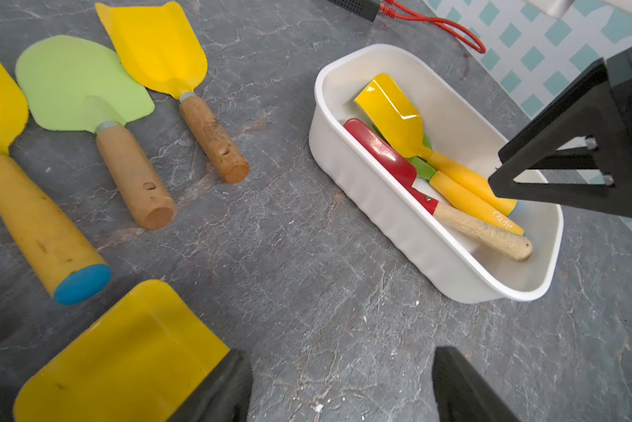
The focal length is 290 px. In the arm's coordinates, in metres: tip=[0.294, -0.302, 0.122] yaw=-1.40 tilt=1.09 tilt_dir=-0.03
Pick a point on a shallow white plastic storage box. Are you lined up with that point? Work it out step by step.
Shallow white plastic storage box: pixel (469, 272)
Where the gripper would land if it went straight down: (276, 385)
Error right in the image ≈ 0.128 m
Error up in the image ≈ 0.068 m
Image right, in the arm's axes = (cos(yaw), sin(yaw)) = (cos(-1.40), sin(-1.40)) = (0.170, -0.985)
Image up, in the arm's axes = (-sin(yaw), cos(yaw)) = (0.985, 0.170)
Move = error right × image right + error up × image up = 0.128 × (0.170, -0.985) + 0.068 × (0.985, 0.170) = (0.089, -0.115) m
Goal = tip + move = (0.294, -0.302) + (0.089, -0.115) = (0.383, -0.417) m
Length of the move = √(0.089² + (-0.115)²) = 0.145 m
Lined up (within 0.02 m)? 0.145 ≥ 0.02, so no
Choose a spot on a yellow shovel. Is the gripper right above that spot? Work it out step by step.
Yellow shovel: pixel (153, 37)
Where the gripper would land if it went straight down: (276, 385)
Error right in the image ≈ -0.142 m
Error up in the image ≈ 0.242 m
Image right, in the arm's axes = (cos(yaw), sin(yaw)) = (cos(-1.40), sin(-1.40)) = (0.170, -0.985)
Image up, in the arm's axes = (-sin(yaw), cos(yaw)) = (0.985, 0.170)
Move = error right × image right + error up × image up = -0.142 × (0.170, -0.985) + 0.242 × (0.985, 0.170) = (0.214, 0.181) m
Goal = tip + move = (0.294, -0.302) + (0.214, 0.181) = (0.508, -0.121) m
Length of the move = √(0.214² + 0.181²) = 0.280 m
Lined up (within 0.02 m)? 0.280 ≥ 0.02, so no
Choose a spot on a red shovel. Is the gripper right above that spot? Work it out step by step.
Red shovel: pixel (515, 246)
Where the gripper would land if it went straight down: (276, 385)
Error right in the image ≈ 0.199 m
Error up in the image ≈ 0.104 m
Image right, in the arm's axes = (cos(yaw), sin(yaw)) = (cos(-1.40), sin(-1.40)) = (0.170, -0.985)
Image up, in the arm's axes = (-sin(yaw), cos(yaw)) = (0.985, 0.170)
Move = error right × image right + error up × image up = 0.199 × (0.170, -0.985) + 0.104 × (0.985, 0.170) = (0.136, -0.178) m
Goal = tip + move = (0.294, -0.302) + (0.136, -0.178) = (0.430, -0.480) m
Length of the move = √(0.136² + (-0.178)²) = 0.224 m
Lined up (within 0.02 m)? 0.224 ≥ 0.02, so no
